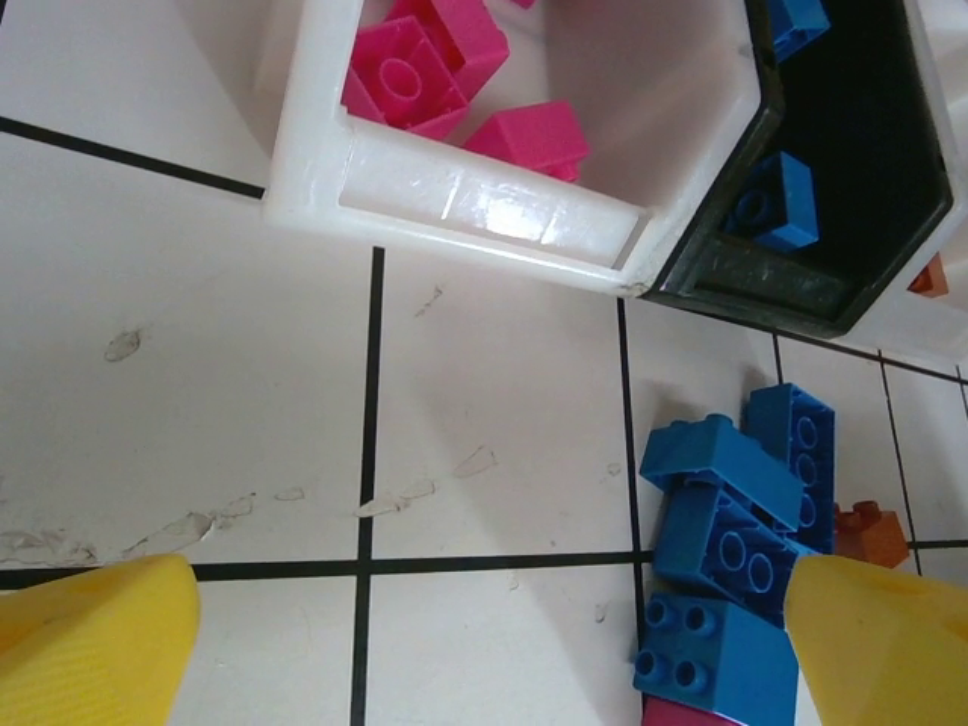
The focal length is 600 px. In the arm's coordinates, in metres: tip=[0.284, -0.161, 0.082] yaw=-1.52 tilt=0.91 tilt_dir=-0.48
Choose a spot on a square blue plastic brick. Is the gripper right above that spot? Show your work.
Square blue plastic brick: at (711, 657)
Going straight down, the gripper lands at: (331, 569)
Gap right in the image ~ 0.107 m
Gap up in the image ~ -0.026 m
Image right, in the arm's axes = (cos(yaw), sin(yaw)) = (cos(-1.52), sin(-1.52)) = (0.051, -0.999)
Image up, in the arm's axes = (-sin(yaw), cos(yaw)) = (0.999, 0.051)
Move = gap right * image right + gap up * image up = 0.107 * (0.051, -0.999) + (-0.026) * (0.999, 0.051) = (-0.021, -0.108) m
New position = tip + move = (0.284, -0.161) + (-0.021, -0.108) = (0.263, -0.269) m
Length of the move = sqrt((-0.021)**2 + (-0.108)**2) = 0.110 m
Lined up (within 0.02 m)? 0.110 >= 0.02, so no
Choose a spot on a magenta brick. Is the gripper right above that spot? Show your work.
Magenta brick: at (539, 136)
Going straight down, the gripper lands at: (331, 569)
Gap right in the image ~ 0.041 m
Gap up in the image ~ 0.124 m
Image right, in the arm's axes = (cos(yaw), sin(yaw)) = (cos(-1.52), sin(-1.52)) = (0.051, -0.999)
Image up, in the arm's axes = (-sin(yaw), cos(yaw)) = (0.999, 0.051)
Move = gap right * image right + gap up * image up = 0.041 * (0.051, -0.999) + 0.124 * (0.999, 0.051) = (0.126, -0.035) m
New position = tip + move = (0.284, -0.161) + (0.126, -0.035) = (0.410, -0.196) m
Length of the move = sqrt(0.126**2 + (-0.035)**2) = 0.131 m
Lined up (within 0.02 m)? 0.131 >= 0.02, so no
